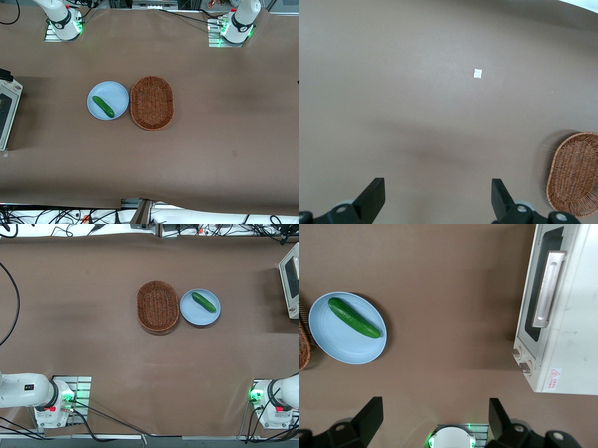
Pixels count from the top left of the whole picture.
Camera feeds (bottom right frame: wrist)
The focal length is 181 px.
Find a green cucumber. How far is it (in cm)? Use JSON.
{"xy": [354, 317], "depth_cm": 49.5}
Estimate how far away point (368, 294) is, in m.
0.504
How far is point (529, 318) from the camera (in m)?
0.436
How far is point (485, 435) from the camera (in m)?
0.722
